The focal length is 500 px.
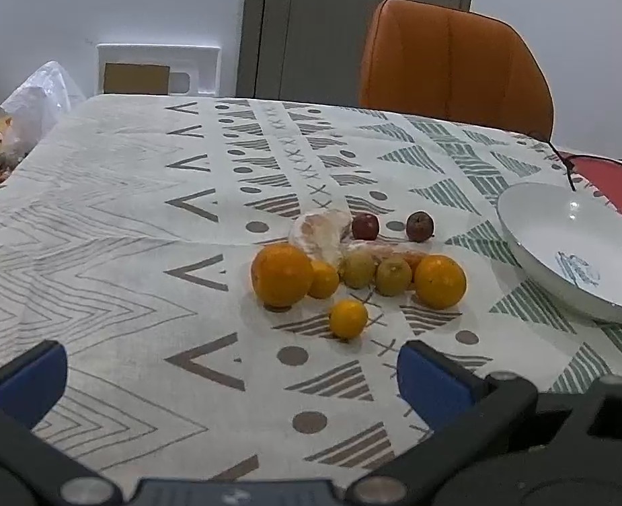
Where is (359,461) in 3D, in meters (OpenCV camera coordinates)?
(0.027, 0.106, 0.240)

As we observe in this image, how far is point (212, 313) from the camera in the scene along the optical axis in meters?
0.312

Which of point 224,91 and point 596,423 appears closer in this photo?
point 596,423

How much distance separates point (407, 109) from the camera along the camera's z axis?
3.029 feet

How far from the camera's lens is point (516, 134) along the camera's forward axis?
0.755m

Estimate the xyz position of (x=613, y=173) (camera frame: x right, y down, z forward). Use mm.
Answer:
(525, -125, 737)

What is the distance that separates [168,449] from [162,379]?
0.046 meters

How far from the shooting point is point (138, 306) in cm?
30.2

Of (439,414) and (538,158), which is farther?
(538,158)

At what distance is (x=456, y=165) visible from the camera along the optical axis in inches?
23.03

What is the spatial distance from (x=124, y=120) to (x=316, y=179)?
10.05 inches

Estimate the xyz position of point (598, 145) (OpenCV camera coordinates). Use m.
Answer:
(0.811, -0.279, 1.205)

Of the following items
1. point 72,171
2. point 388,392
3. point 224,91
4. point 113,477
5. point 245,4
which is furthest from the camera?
point 224,91

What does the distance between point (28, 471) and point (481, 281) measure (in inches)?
15.04

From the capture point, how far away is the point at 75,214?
372 millimetres

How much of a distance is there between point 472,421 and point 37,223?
369 millimetres

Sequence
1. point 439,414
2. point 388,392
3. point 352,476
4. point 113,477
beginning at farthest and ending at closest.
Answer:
point 388,392, point 352,476, point 113,477, point 439,414

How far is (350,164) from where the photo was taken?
1.756ft

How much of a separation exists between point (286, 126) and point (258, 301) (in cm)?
32.6

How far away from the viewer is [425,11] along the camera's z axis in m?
0.930

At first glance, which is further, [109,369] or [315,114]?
[315,114]

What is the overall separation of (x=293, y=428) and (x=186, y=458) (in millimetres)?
58

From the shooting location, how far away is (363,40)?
180.7cm
